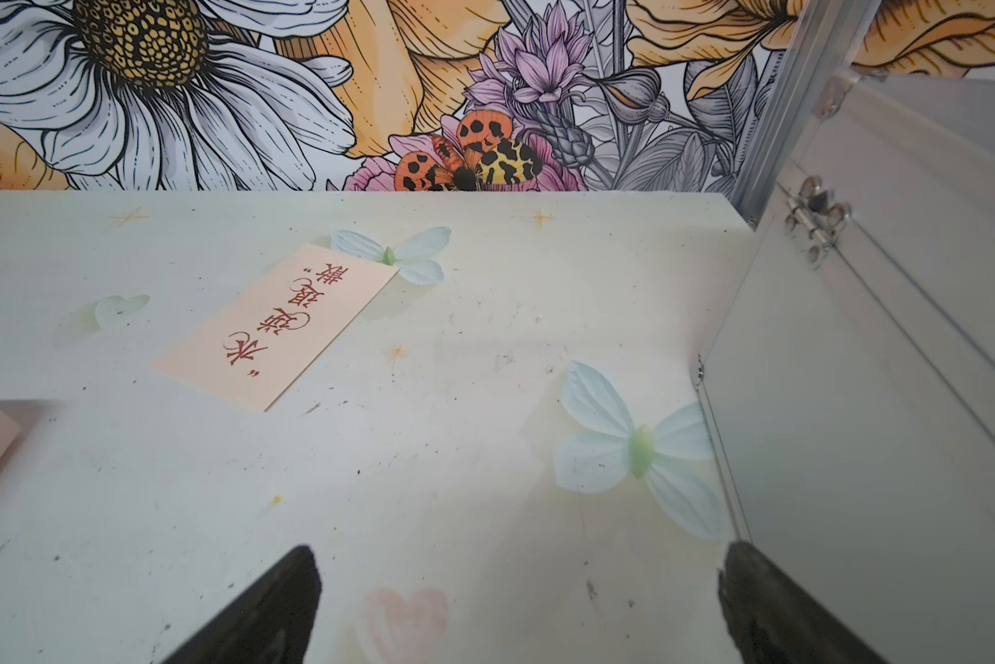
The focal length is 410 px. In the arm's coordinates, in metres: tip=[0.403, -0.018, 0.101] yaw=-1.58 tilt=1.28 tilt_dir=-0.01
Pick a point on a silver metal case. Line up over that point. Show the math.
Silver metal case: pixel (927, 389)
Where the gripper would land: (517, 659)
Gap right in the picture ~ 0.103 m
Gap up in the picture ~ 0.032 m
Picture right, in the arm's axes = (cos(yaw), sin(yaw)) = (cos(-1.58), sin(-1.58)) = (-0.009, -1.000)
Picture up, in the arm's axes = (-sin(yaw), cos(yaw)) = (1.000, -0.009)
Move = gap right * picture right + gap up * picture up = 0.103 * (-0.009, -1.000) + 0.032 * (1.000, -0.009) = (0.031, -0.103) m
Goal = tip + move = (0.403, -0.018) + (0.031, -0.103) = (0.434, -0.121) m
Distance to move = sqrt(0.031**2 + (-0.103)**2) = 0.108 m
Lined up to begin with (within 0.02 m)? 0.108 >= 0.02, so no
